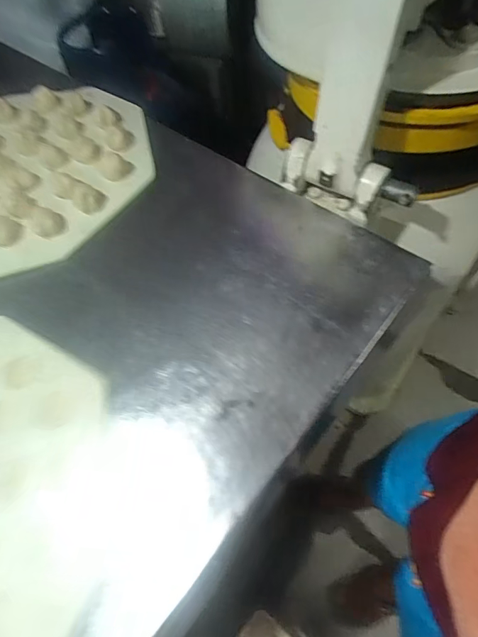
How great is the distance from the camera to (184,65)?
3.673 ft

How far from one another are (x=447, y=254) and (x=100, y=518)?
642 mm

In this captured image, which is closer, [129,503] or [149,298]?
[129,503]

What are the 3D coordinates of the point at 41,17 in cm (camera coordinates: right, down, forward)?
(-48.7, -74.2, 100.0)

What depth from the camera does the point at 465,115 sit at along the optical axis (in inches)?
20.93

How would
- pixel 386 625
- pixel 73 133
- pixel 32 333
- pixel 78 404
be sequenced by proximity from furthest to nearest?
pixel 386 625 → pixel 73 133 → pixel 32 333 → pixel 78 404

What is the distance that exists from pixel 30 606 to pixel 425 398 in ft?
3.710

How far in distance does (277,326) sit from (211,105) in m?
0.935

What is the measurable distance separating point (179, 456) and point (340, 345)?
0.222 metres

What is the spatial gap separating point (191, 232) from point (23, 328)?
10.06 inches

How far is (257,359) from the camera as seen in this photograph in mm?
478

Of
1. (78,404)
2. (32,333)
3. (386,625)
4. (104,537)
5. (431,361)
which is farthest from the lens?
(431,361)

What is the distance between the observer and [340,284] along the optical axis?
1.731ft

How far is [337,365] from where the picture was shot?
46.7 centimetres

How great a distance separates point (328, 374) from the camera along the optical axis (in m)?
0.463

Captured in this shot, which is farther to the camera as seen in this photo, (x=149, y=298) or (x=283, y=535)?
(x=283, y=535)

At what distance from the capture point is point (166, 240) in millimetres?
574

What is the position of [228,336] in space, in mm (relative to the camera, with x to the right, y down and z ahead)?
(-13, 22, 498)

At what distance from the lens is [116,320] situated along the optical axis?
0.518 m

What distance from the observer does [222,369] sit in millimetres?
477

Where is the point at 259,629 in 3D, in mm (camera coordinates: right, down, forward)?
(29, 426, 556)

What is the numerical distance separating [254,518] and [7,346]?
359 mm

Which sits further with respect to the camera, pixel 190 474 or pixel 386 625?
pixel 386 625
